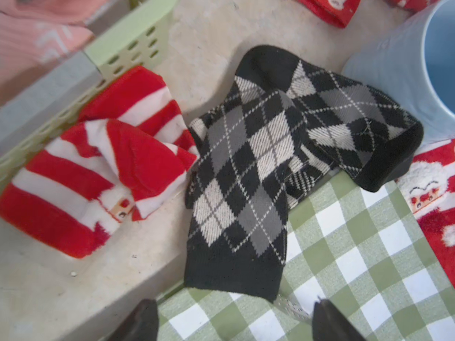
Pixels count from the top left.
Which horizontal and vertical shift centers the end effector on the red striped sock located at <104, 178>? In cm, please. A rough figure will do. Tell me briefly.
Correction is 9 centimeters left and 0 centimeters up.
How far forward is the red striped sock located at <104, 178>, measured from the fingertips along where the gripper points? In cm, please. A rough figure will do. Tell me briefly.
9 centimeters in the pointing direction.
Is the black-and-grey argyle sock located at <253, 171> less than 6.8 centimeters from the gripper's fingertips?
No.
